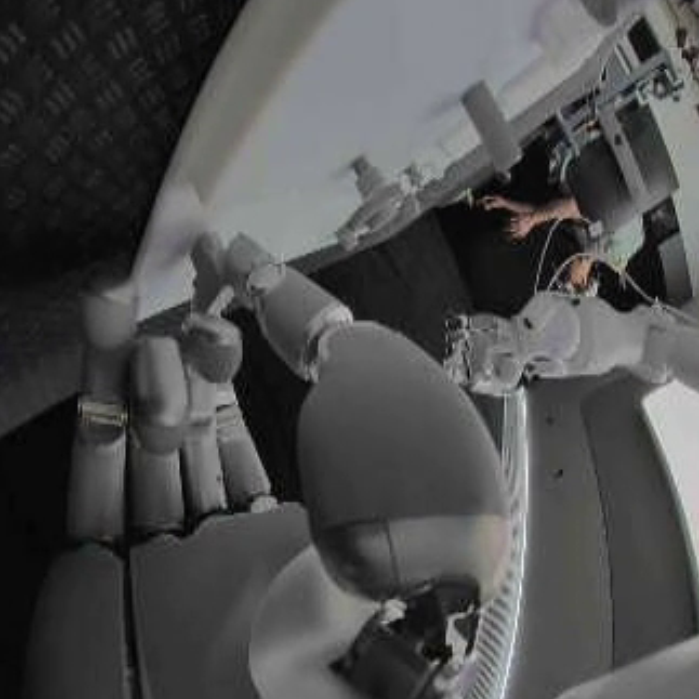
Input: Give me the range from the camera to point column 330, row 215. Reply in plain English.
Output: Maybe 9.2 in.
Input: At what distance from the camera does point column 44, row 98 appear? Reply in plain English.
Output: Roughly 1.1 in.
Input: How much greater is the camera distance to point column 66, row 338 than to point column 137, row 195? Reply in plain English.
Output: Point column 66, row 338 sits 1.2 in further back.
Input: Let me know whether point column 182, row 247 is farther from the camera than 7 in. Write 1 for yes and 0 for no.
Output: 0
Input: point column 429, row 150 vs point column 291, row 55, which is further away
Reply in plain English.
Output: Point column 429, row 150.
